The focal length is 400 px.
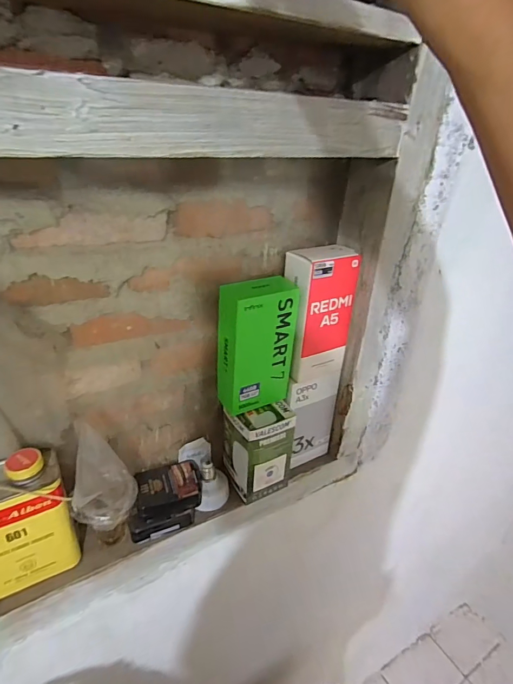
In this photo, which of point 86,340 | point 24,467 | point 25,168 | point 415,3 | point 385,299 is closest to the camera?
point 415,3

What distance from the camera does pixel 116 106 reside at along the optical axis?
304 mm

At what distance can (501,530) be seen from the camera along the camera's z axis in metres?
1.681

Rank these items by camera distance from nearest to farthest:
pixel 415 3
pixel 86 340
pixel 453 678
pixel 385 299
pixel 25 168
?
pixel 415 3 < pixel 25 168 < pixel 86 340 < pixel 385 299 < pixel 453 678

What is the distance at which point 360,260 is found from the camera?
0.558 m

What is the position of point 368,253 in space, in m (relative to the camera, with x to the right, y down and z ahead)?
(0.156, -0.123, 0.555)

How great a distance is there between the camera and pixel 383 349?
0.639m

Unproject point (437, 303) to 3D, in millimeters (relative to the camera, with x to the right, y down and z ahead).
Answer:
(293, -63, 645)

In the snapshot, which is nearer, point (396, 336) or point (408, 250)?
point (408, 250)

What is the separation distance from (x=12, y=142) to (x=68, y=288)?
0.215m

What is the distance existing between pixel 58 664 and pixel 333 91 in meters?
0.889

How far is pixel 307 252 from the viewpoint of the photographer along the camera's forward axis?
21.71 inches

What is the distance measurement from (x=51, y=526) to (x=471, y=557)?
6.542 feet

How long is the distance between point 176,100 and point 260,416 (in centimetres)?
41.3

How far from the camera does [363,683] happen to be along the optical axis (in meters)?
1.726

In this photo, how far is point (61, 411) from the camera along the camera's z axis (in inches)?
19.29

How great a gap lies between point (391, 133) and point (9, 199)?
1.367 feet

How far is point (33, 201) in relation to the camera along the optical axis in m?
0.407

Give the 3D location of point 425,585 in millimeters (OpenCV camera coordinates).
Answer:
(843, 1217, 1992)

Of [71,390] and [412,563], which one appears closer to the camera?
[71,390]

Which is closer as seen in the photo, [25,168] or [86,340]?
[25,168]

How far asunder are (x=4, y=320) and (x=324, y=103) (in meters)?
0.393

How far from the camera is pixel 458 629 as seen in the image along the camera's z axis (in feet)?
6.260
